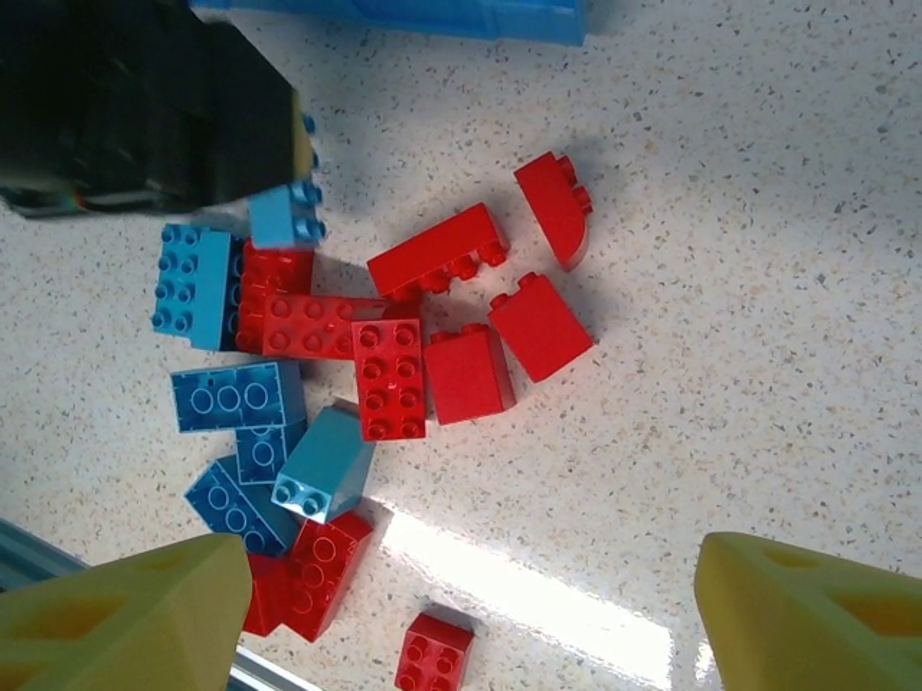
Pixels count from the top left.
(1) Sliding the red lego near [466, 366] straight sideways in the image until it meets the blue brick near [321, 478], which direction would it travel: right or left? Format: JSON
Solution: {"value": "left"}
(2) To slide the blue brick near [321, 478] away from the red block near [533, 320], which way should I push it, left or right, from the camera's view? Format: JSON
Solution: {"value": "left"}
(3) Suppose the gripper picks items starting from the bottom of the frame and working up. Which of the blue brick near [321, 478] or the red block near [533, 320] does it pick second? Format: JSON
Solution: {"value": "the red block"}
